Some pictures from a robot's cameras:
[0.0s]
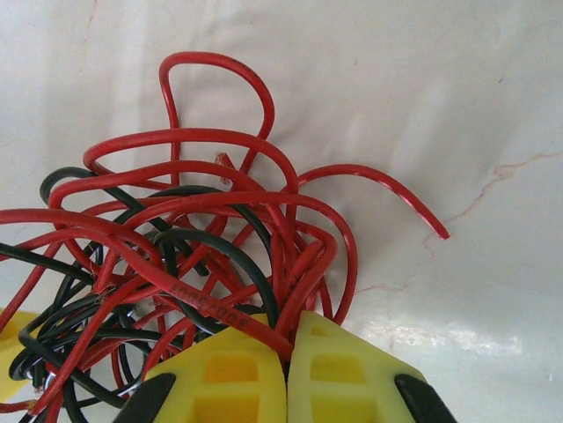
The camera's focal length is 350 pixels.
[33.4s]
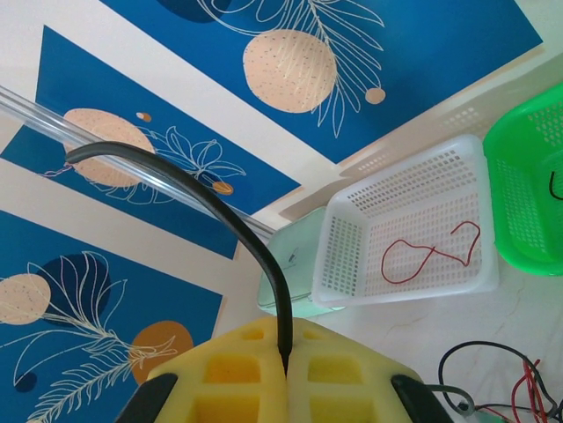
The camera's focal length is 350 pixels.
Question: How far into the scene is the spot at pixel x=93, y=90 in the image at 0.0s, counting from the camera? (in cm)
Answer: 15 cm

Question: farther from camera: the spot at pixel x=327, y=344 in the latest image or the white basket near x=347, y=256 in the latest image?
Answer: the white basket near x=347, y=256 in the latest image

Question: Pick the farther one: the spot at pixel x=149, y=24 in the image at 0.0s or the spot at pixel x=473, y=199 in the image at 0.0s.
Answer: the spot at pixel x=149, y=24 in the image at 0.0s

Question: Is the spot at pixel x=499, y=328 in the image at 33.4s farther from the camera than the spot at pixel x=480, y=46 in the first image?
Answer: yep

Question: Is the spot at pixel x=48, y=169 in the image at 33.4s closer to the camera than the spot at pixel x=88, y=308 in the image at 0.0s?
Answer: nope

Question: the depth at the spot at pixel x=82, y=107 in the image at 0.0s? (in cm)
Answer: 15 cm

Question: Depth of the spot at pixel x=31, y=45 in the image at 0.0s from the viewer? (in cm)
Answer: 16 cm

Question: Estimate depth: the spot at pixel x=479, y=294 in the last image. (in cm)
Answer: 52 cm

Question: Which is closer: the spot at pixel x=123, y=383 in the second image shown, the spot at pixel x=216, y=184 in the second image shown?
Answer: the spot at pixel x=123, y=383 in the second image shown

